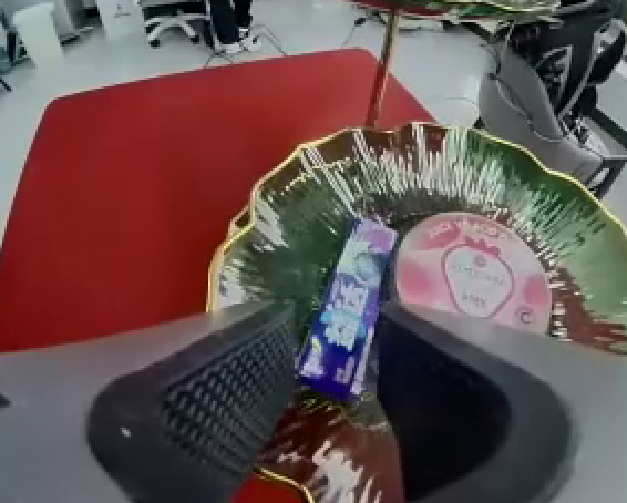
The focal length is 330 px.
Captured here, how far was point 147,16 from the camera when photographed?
6.723ft

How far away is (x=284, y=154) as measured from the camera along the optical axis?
1.404 ft

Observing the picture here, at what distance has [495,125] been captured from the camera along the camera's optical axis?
0.711m

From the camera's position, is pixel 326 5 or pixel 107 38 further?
pixel 326 5

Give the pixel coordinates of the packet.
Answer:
(353, 298)

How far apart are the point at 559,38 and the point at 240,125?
62.8cm

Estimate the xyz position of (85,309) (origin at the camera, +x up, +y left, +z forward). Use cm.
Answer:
(-6.9, 22.6, 31.7)

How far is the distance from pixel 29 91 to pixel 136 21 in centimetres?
97.9

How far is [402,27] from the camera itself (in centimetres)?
230.6

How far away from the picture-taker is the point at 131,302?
1.067 ft

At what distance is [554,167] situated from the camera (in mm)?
710

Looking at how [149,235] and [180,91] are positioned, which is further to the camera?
[180,91]

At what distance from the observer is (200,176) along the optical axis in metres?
0.405

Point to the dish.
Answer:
[603, 289]

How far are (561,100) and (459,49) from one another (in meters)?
2.068

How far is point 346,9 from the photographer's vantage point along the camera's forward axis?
2.445 metres

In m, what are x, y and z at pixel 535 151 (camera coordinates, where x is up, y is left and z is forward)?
(0.211, -0.538, 0.691)

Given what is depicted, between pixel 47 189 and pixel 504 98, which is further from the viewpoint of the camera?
pixel 504 98

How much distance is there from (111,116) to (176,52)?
6.688ft
